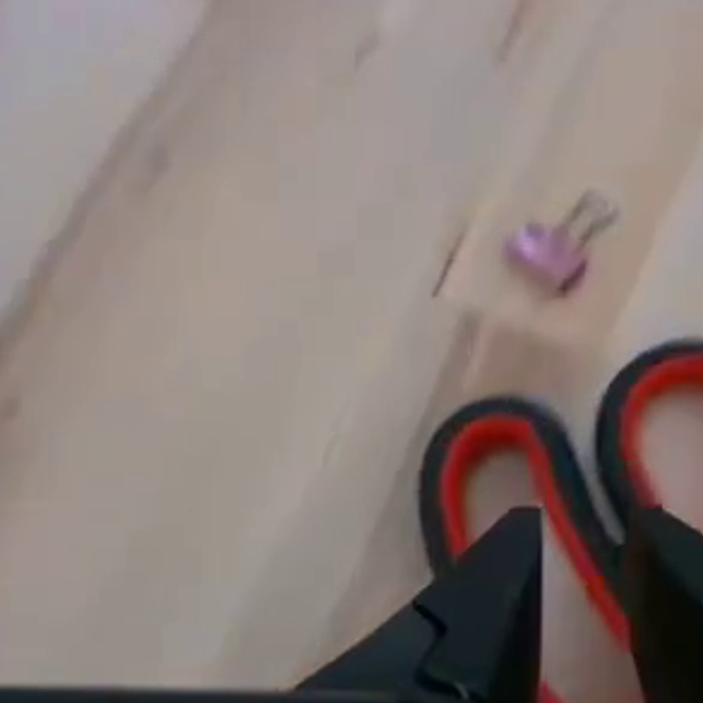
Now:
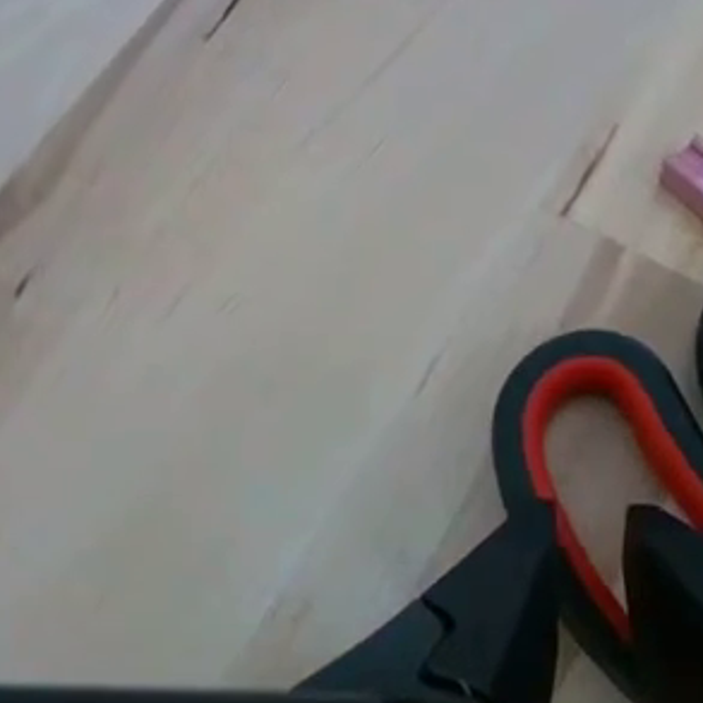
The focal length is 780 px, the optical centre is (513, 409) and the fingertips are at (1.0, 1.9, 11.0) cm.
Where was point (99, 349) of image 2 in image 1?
[77, 452]
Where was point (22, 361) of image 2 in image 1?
[17, 469]
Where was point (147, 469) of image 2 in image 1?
[121, 546]
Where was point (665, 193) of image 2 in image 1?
[512, 266]
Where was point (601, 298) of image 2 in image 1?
[468, 360]
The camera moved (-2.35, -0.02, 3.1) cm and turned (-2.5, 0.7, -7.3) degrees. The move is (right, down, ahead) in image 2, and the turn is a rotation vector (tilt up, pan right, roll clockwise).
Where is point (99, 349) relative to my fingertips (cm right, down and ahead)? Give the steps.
Same point in image 1: (77, 452)
Lens distortion: small
Without the rotation = (77, 452) rotated by (2.5, -0.7, 7.3) degrees = (65, 361)
Disparity in x = 65 - 99 = -34 px
Pixels from centre = 65 - 513 = -448 px
Depth = (focal length * move right - pixels from centre * move ahead) / disparity = (780 * (-2.35) - (-448) * 3.1) / (-34) = (-1833 - (-1388.8)) / (-34) = -444.2 / (-34) = 13.1 cm
Right of the camera = (x - centre x) * depth / focal length = (99 - 513) * 13.1 / 780 = -7.0 cm
Down from the camera = (y - centre y) * depth / focal length = (349 - 409) * 13.1 / 780 = -1.0 cm
From the fingertips = (right, down, depth) - fingertips = (-7.0, -1.0, 13.1) - (1.0, 1.9, 11.0) = (-8.0, -2.9, 2.1) cm
If I closed now, would that point be between the fingertips? no
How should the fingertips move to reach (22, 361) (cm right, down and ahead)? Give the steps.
Same point in image 1: (17, 469)
Lens distortion: small, but the parallax is too slight for a reliable depth
Depth ~ 12.8 cm
Right of the camera = (x - centre x) * depth / focal length = (22 - 513) * 12.8 / 780 = -8.1 cm
Down from the camera = (y - centre y) * depth / focal length = (361 - 409) * 12.8 / 780 = -0.8 cm
From the fingertips = (right, down, depth) - fingertips = (-8.1, -0.8, 12.8) - (1.0, 1.9, 11.0) = (-9.1, -2.7, 1.8) cm
If I closed now, would that point be between the fingertips? no
